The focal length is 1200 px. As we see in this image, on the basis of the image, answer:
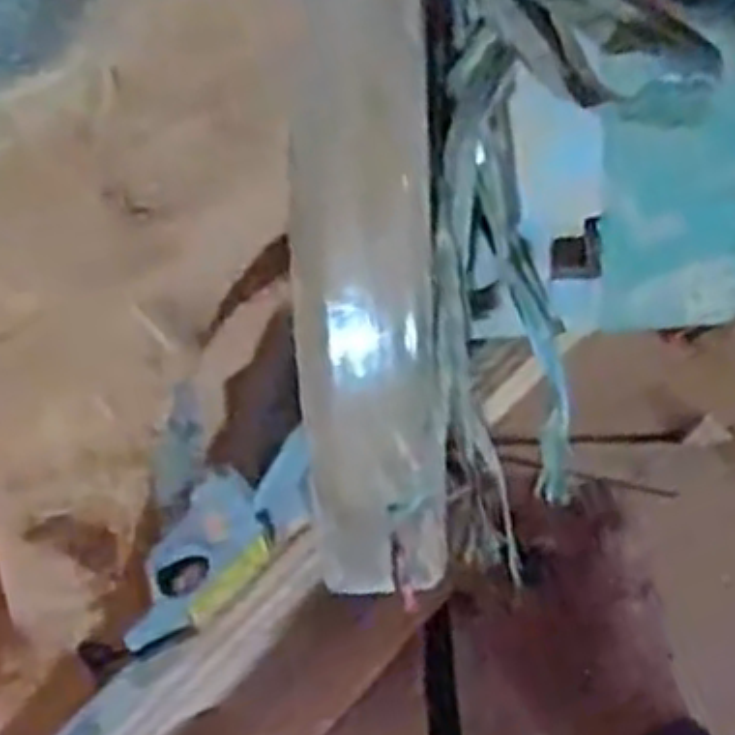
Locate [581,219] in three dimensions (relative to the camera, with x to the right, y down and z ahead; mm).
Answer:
(63, -44, 348)

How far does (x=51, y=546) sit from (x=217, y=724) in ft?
0.47

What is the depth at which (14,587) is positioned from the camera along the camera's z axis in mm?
643

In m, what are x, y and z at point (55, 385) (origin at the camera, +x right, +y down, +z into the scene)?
(-0.177, 0.009, 0.707)

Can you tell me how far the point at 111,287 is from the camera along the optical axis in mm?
726

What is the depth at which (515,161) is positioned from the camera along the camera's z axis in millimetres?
344

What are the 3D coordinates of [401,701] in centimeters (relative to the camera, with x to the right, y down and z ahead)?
(1.6, 14.7, 54.7)

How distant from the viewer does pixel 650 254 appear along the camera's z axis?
35.2cm

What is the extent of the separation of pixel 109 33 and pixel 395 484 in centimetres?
55.1

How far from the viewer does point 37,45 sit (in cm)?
74.1

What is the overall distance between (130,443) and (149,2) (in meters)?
0.28

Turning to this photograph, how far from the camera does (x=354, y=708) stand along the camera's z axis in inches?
21.46

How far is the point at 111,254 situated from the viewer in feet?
2.42

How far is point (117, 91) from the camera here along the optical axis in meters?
0.77

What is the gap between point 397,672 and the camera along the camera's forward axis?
55.1cm

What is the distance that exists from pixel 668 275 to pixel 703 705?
0.29 meters

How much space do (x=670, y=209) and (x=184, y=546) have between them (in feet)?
0.89
